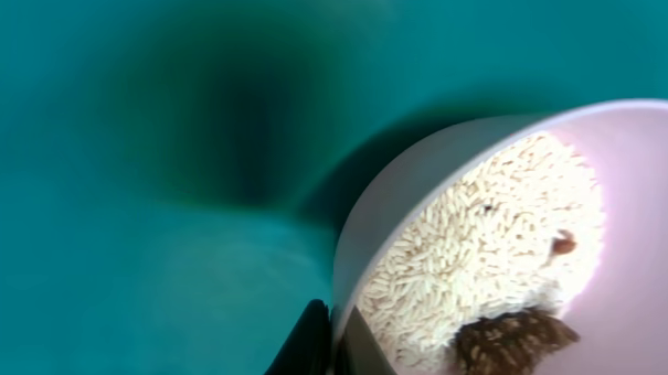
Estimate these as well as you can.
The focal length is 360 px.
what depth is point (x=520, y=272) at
Maybe 0.130 metres.

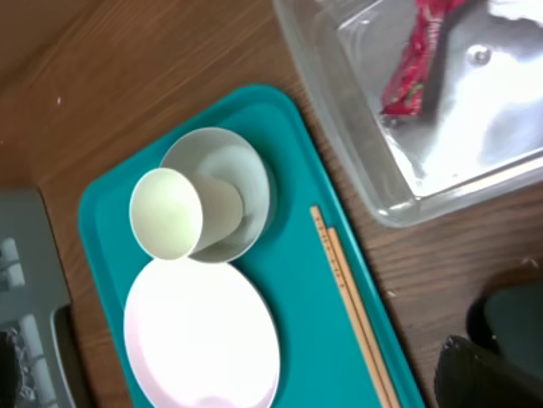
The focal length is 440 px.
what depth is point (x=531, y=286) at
Maybe 0.324 metres.

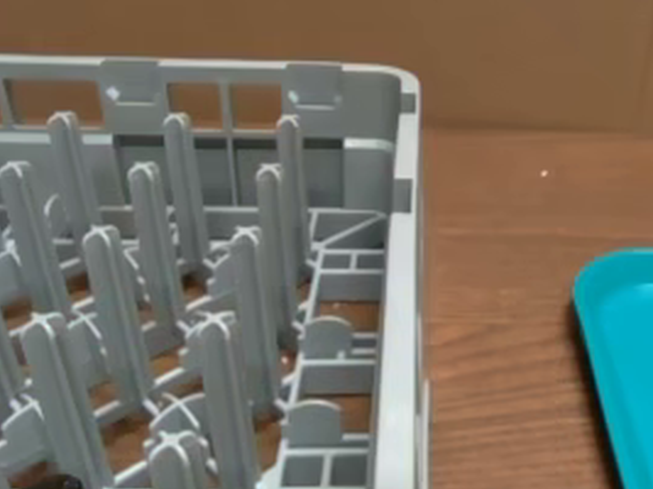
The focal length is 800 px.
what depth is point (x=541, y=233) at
Maybe 0.469 metres.

